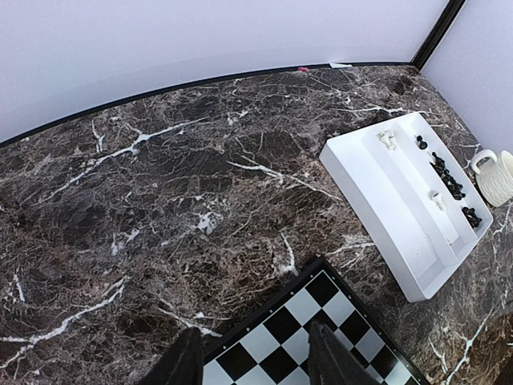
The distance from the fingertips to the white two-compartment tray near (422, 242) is 15.0 inches.
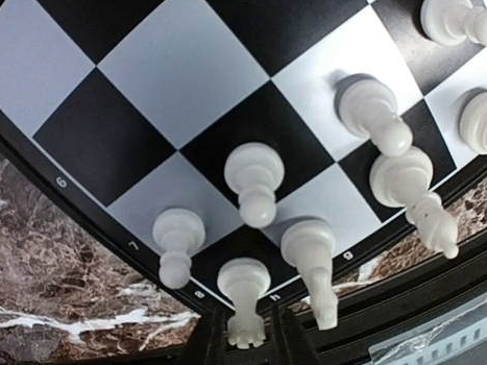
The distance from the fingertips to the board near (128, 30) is 3.3 inches.
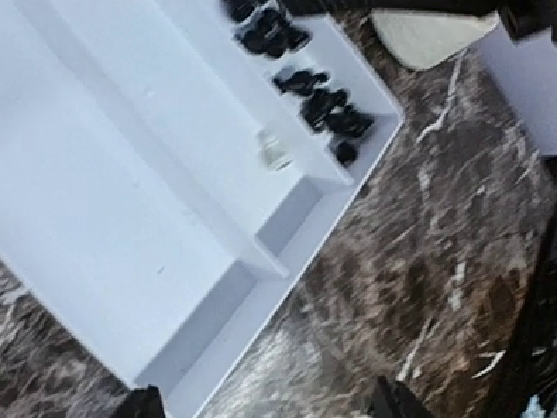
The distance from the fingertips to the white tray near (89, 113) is 8.2 inches.
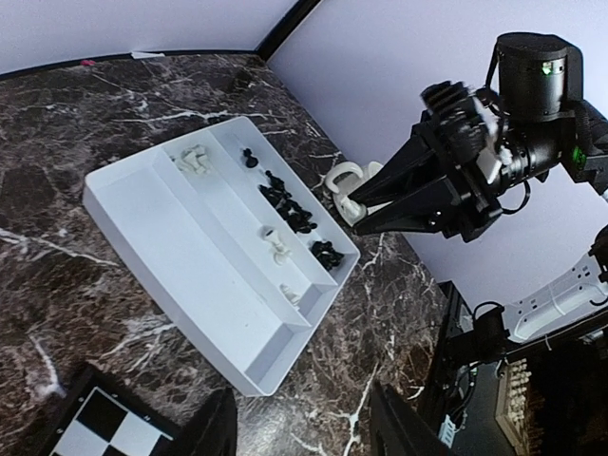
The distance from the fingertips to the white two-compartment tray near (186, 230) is 11.1 inches.
